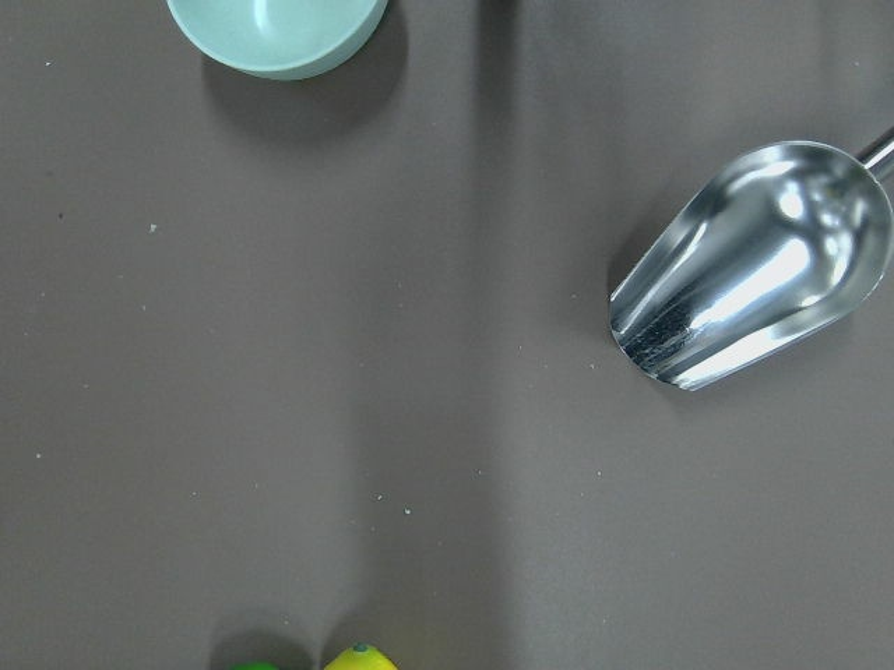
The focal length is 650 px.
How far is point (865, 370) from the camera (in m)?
0.360
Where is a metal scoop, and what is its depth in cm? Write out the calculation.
Position in the image: (784, 243)
Edges: (722, 170), (805, 335)
Size in pixels = sqrt((805 - 722)^2 + (335 - 170)^2) = 185 px
Actual size: about 9.8 cm
Distance = focal length * actual size / size in pixels = 650 * 9.8 / 185 = 34.4 cm
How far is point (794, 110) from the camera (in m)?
0.367
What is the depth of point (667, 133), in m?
0.377
